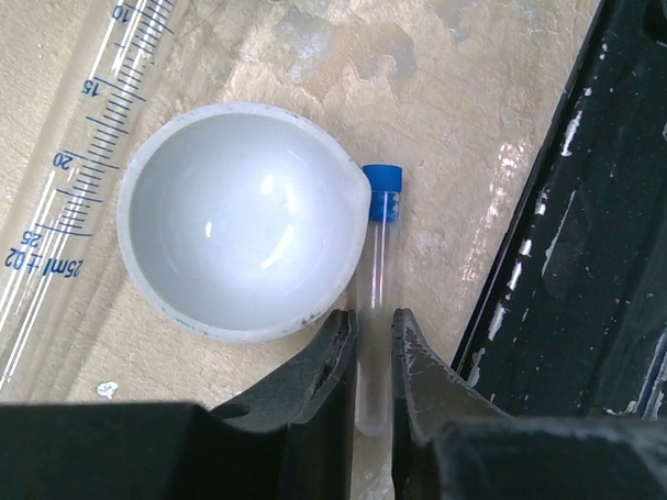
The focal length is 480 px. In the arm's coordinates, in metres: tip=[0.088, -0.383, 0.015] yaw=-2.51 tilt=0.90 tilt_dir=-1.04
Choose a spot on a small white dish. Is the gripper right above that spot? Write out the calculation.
Small white dish: pixel (246, 195)
Where the gripper would land: (375, 316)
Gap right in the picture: about -0.039 m
Gap up in the picture: about 0.036 m
Picture right, in the arm's axes = (cos(yaw), sin(yaw)) = (cos(-2.51), sin(-2.51)) = (-0.807, -0.590)
Picture up, in the arm's axes = (-sin(yaw), cos(yaw)) = (0.590, -0.807)
Move = gap right * picture right + gap up * picture up = -0.039 * (-0.807, -0.590) + 0.036 * (0.590, -0.807) = (0.053, -0.006) m
Goal = tip + move = (0.088, -0.383) + (0.053, -0.006) = (0.141, -0.389) m
Distance to move = sqrt(0.053^2 + (-0.006)^2) = 0.053 m
Lined up (within 0.02 m)? 0.053 >= 0.02, so no
